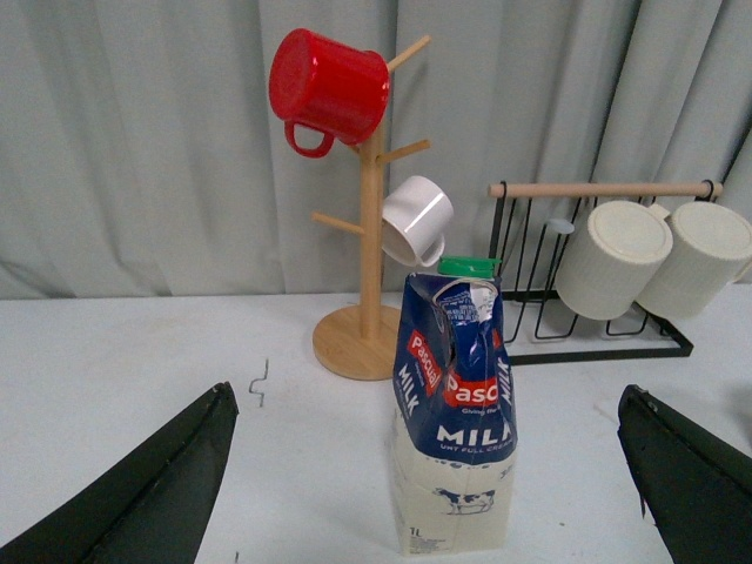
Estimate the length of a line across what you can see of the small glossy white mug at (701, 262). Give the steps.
Actual span ≈ 11.2 cm
Endpoints: (679, 318), (723, 207)
Span in pixels = √((723 − 679)² + (318 − 207)²) = 119 px
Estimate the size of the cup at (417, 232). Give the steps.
Actual span ≈ 8.8 cm
Endpoints: (417, 176), (417, 264)
Span in pixels = 264 − 176 = 88 px
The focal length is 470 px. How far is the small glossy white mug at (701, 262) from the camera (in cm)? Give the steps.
Distance from the camera = focal length × actual span ÷ span in pixels = 470 × 11.2 ÷ 119 = 44.2 cm
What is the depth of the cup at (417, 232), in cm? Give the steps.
Distance from the camera = focal length × actual span ÷ span in pixels = 470 × 8.8 ÷ 88 = 47.0 cm
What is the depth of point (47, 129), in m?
0.45
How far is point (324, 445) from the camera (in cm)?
40.2
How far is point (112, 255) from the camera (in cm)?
54.9
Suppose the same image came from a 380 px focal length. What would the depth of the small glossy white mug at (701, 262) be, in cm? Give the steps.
Distance from the camera = focal length × actual span ÷ span in pixels = 380 × 11.2 ÷ 119 = 35.8 cm
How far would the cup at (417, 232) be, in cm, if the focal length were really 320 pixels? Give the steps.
Distance from the camera = focal length × actual span ÷ span in pixels = 320 × 8.8 ÷ 88 = 32.0 cm
